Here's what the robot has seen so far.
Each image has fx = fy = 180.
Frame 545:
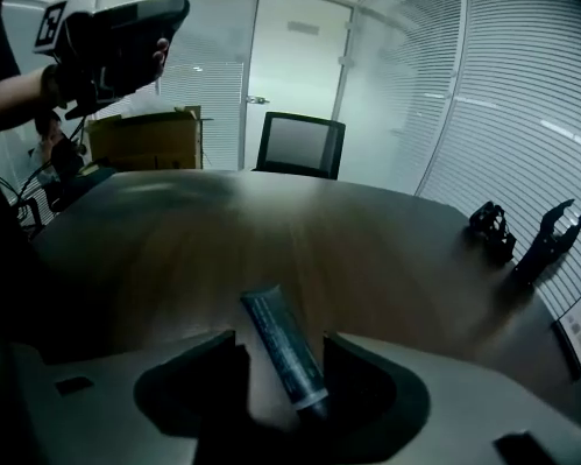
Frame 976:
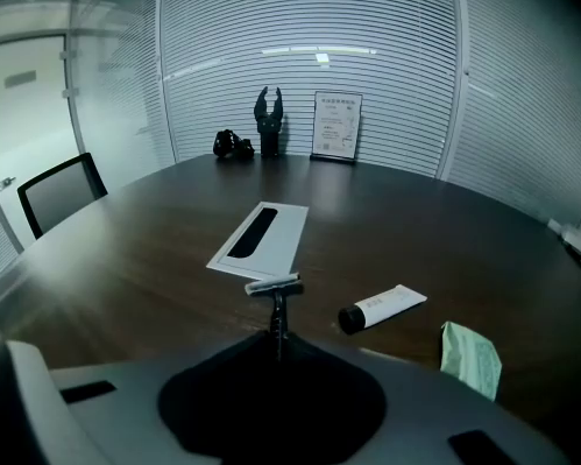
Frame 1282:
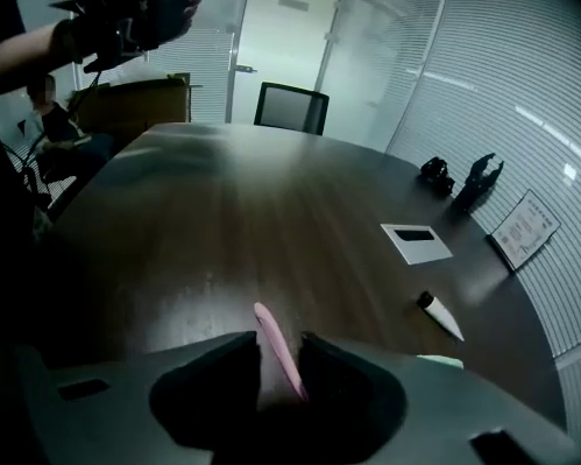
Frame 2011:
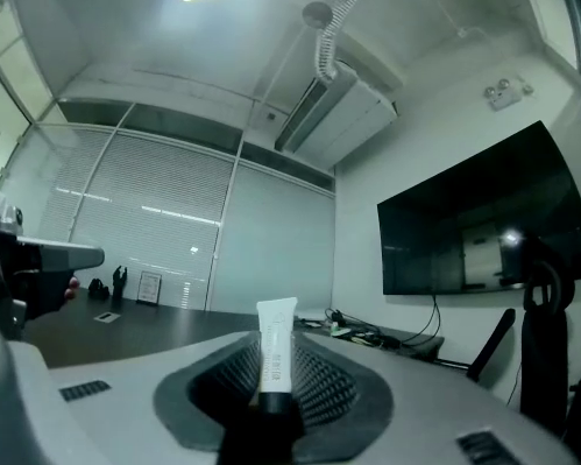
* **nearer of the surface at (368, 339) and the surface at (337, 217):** surface at (368, 339)
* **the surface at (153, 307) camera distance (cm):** 95
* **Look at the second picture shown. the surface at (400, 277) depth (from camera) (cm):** 16
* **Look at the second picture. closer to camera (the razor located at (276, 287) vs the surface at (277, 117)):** razor located at (276, 287)
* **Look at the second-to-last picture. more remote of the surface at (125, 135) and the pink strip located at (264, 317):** surface at (125, 135)
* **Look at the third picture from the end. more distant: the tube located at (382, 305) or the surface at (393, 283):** surface at (393, 283)
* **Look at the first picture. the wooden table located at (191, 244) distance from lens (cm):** 19
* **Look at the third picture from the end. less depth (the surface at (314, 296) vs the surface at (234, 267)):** surface at (314, 296)
